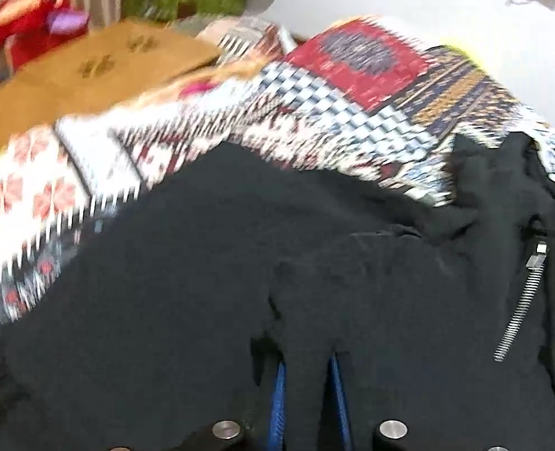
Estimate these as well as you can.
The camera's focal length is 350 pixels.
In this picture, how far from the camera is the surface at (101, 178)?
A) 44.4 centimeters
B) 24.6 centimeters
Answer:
B) 24.6 centimeters
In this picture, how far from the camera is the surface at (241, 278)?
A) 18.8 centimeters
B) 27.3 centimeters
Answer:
A) 18.8 centimeters
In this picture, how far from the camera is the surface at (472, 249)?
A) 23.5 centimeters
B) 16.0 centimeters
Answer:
A) 23.5 centimeters
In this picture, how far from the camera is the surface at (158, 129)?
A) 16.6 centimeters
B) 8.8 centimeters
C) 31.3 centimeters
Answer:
C) 31.3 centimeters
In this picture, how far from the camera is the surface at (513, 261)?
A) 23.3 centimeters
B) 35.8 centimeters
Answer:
A) 23.3 centimeters
